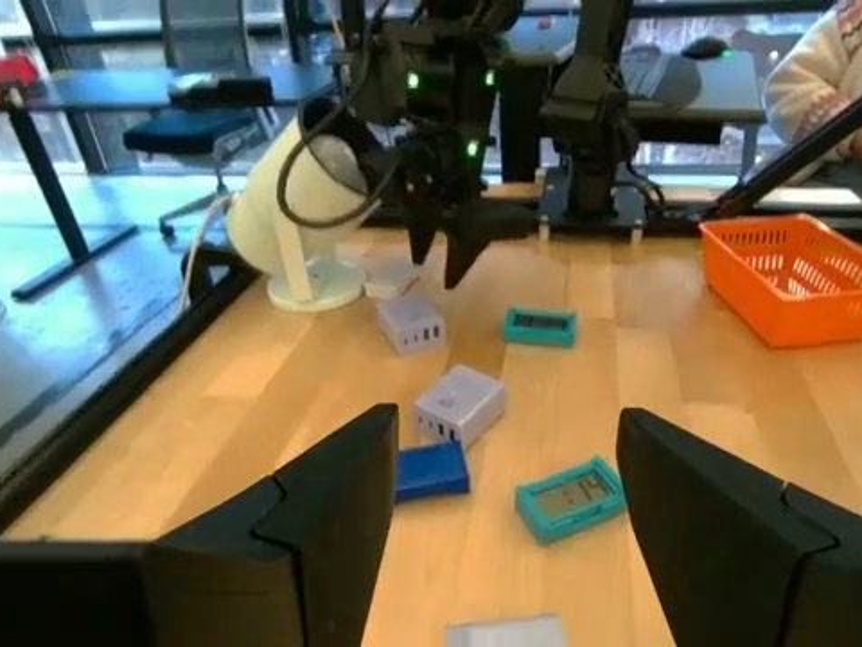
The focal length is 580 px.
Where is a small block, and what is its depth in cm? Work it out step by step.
Position in the image: (394, 277)
Edges: (367, 278), (415, 278)
Size in pixels = 415 - 367 = 48 px
Actual size ≈ 5.1 cm
Depth = focal length * actual size / size in pixels = 580 * 5.1 / 48 = 61.6 cm
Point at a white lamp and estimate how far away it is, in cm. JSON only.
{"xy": [290, 250], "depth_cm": 53.6}
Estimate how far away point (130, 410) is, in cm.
45.9
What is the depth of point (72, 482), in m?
0.396
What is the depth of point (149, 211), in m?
3.212
